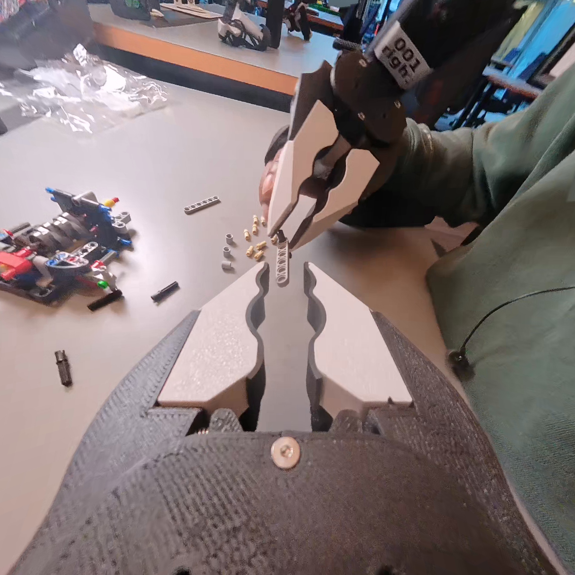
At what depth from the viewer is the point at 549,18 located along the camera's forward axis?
371.8 centimetres

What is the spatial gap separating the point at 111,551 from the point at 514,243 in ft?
0.94

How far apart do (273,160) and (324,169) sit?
51mm

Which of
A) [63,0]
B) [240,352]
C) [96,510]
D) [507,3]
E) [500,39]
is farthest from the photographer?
[500,39]

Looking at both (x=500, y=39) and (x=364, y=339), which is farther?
(x=500, y=39)

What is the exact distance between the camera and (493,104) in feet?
9.98

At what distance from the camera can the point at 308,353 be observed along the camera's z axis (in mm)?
194

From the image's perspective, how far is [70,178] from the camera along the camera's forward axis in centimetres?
27.2

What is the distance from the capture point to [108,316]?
0.598 ft

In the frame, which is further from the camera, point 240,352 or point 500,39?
point 500,39

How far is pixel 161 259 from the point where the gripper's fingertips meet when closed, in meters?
0.14

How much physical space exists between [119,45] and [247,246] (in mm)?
593

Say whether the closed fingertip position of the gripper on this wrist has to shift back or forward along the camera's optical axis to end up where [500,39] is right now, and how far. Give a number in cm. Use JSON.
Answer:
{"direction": "forward", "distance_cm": 52.5}

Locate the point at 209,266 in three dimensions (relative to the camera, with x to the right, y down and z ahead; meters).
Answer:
(-0.075, -0.020, 0.231)

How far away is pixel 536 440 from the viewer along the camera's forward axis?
0.15m

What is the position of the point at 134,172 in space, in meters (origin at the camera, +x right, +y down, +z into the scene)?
(-0.192, -0.144, 0.303)

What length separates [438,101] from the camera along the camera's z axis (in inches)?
30.63

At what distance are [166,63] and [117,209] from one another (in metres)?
0.48

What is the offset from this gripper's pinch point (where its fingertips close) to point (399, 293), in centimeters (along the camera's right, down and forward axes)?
(12.0, 2.1, 10.6)

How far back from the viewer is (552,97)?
24.6cm

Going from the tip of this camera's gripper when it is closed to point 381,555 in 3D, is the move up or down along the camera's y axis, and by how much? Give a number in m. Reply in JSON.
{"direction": "down", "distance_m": 0.057}

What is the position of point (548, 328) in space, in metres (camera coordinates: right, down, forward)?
(0.177, 0.028, 0.164)

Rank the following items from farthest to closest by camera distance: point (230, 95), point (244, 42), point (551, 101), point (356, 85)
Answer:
point (244, 42) > point (230, 95) > point (551, 101) > point (356, 85)

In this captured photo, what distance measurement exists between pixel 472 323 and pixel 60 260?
0.33 meters

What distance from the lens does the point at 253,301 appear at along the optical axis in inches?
3.94

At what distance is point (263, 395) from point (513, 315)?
19.9cm
